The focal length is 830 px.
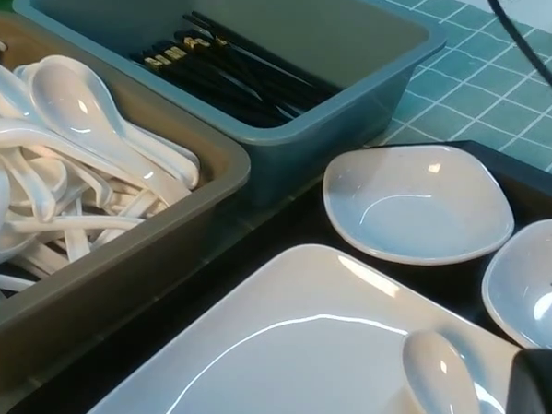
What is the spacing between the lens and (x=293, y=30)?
76.7 cm

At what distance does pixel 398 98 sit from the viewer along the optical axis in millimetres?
694

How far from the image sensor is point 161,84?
592 mm

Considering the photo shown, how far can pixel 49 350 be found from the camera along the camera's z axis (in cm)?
48.5

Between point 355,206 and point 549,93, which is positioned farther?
point 549,93

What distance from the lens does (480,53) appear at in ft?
2.73

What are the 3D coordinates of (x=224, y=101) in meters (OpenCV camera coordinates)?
(-0.045, -0.092, 0.727)

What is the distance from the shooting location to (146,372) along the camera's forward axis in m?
0.48

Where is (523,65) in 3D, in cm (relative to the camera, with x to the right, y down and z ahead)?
(24.1, -13.8, 81.6)

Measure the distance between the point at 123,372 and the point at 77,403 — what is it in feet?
0.11

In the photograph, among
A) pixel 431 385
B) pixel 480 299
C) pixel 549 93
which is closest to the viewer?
pixel 431 385

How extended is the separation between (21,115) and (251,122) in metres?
0.21

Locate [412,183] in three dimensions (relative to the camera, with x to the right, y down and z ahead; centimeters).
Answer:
(10.4, -1.8, 63.9)

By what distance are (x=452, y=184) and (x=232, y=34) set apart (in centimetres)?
29.4

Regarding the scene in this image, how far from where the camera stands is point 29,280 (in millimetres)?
492

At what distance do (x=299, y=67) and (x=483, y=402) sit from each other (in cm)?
39.1

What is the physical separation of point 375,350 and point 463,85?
0.36 m

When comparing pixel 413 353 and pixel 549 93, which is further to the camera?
pixel 549 93

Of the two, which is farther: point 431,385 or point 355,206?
point 355,206

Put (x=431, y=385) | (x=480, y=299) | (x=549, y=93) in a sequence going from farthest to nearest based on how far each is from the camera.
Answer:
(x=549, y=93)
(x=480, y=299)
(x=431, y=385)

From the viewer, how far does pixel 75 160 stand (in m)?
0.54

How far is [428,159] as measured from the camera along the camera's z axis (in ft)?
2.11

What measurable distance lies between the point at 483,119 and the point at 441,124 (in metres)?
0.04
